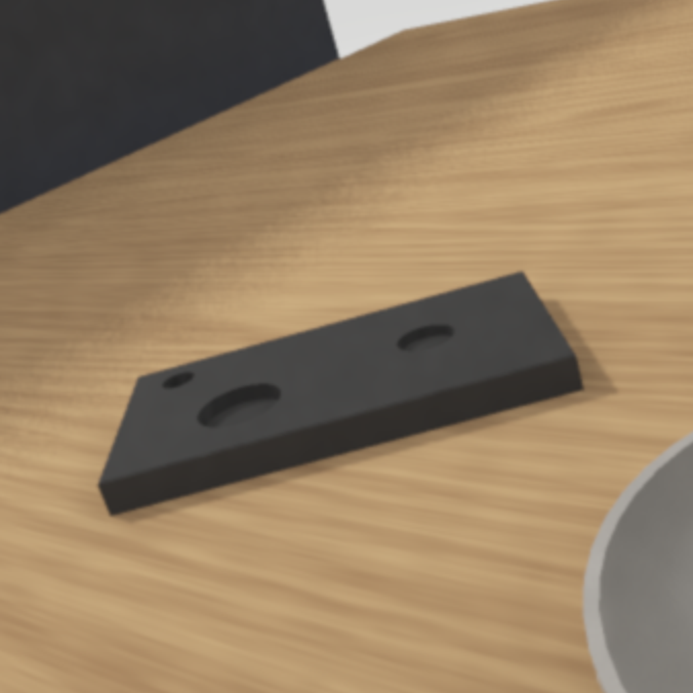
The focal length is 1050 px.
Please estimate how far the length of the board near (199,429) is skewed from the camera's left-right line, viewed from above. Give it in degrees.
2
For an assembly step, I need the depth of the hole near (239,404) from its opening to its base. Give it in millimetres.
4
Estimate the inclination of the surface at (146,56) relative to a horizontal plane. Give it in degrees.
90
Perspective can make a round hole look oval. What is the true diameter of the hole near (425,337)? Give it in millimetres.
15
